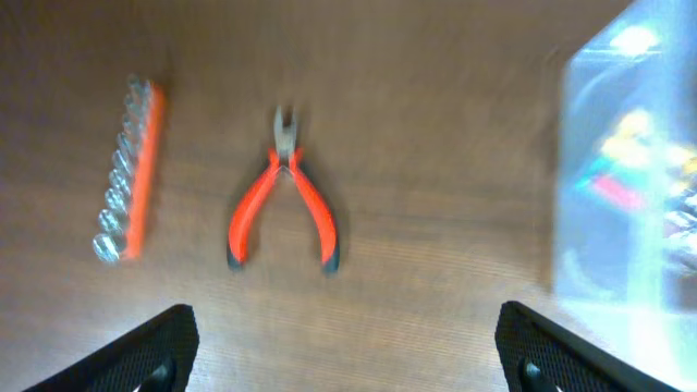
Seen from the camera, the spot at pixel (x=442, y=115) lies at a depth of 23.4 centimetres.
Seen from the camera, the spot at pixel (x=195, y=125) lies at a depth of 24.9 centimetres.
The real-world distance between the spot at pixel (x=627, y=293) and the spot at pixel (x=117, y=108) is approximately 36.9 centimetres.
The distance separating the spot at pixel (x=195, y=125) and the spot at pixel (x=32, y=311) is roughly 18.4 centimetres.
